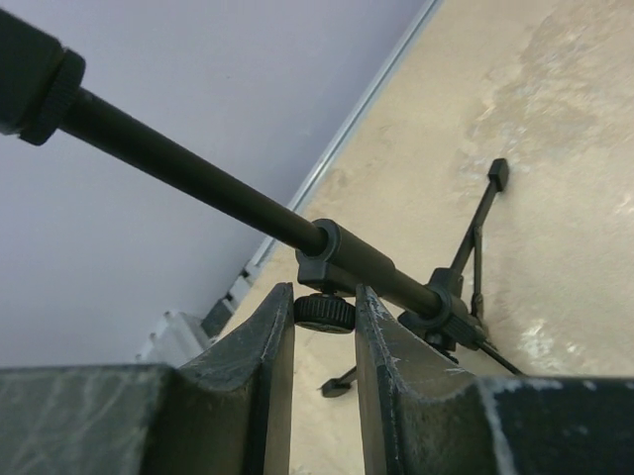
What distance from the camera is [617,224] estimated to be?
229 millimetres

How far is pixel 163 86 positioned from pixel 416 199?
22.5cm

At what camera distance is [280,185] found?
1.501 ft

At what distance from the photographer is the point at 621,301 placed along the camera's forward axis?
0.704 feet

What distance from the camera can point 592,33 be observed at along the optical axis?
281 millimetres

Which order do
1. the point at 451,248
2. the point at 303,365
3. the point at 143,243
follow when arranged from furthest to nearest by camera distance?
the point at 143,243 > the point at 303,365 > the point at 451,248

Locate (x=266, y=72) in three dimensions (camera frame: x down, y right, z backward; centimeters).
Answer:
(-15.2, -4.6, -40.0)

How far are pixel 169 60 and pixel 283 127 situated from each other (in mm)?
122

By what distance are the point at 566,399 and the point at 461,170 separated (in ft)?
0.959

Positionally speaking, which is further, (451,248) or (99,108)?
(451,248)

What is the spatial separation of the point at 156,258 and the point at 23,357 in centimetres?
14.4

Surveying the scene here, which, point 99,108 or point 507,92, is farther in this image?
point 507,92

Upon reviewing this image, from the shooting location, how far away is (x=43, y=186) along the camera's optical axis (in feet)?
1.121

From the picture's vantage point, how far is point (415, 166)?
0.335 metres

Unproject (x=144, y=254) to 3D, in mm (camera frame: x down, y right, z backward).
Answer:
(16, -163, -411)

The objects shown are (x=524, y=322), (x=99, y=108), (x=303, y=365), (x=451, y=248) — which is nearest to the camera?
(x=99, y=108)

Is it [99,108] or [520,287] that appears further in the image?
[520,287]

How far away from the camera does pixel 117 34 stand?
32.6 centimetres

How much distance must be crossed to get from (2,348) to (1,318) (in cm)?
3.3

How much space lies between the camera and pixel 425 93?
14.11 inches

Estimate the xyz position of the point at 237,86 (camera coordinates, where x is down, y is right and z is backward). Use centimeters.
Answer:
(-13.6, -7.1, -39.0)

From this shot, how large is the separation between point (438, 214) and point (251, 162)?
0.204 m

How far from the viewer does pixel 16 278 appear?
36.0 centimetres
